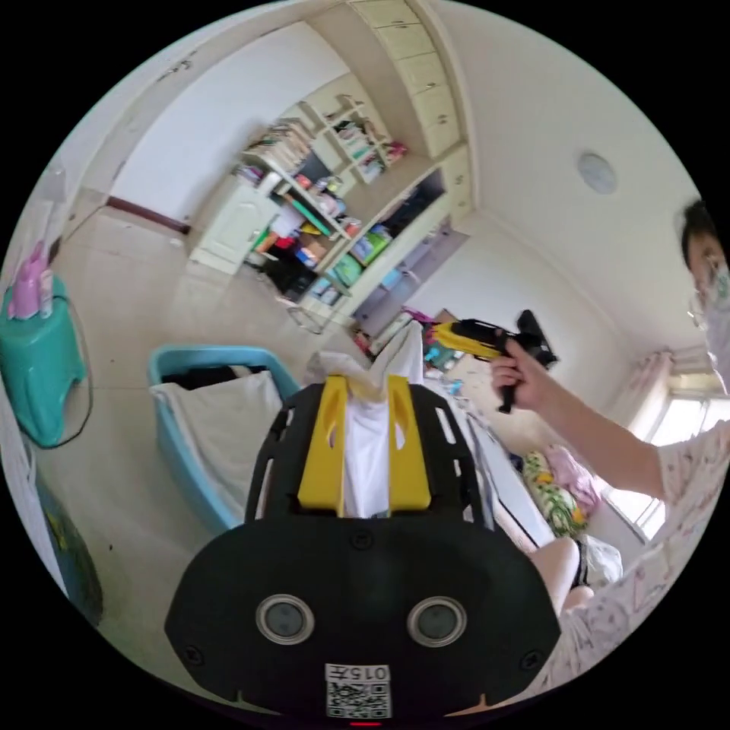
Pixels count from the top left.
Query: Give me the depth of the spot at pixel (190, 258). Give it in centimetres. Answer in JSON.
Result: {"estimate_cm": 175.6}
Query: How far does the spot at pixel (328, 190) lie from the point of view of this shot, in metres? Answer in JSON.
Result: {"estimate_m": 2.505}
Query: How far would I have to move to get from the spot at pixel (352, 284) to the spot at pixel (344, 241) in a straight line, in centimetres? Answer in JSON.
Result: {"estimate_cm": 102.3}
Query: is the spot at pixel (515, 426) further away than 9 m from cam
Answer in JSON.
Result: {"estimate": false}
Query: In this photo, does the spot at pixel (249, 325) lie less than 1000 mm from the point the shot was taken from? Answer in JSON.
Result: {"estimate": false}
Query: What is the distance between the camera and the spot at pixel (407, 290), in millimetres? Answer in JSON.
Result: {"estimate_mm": 4886}
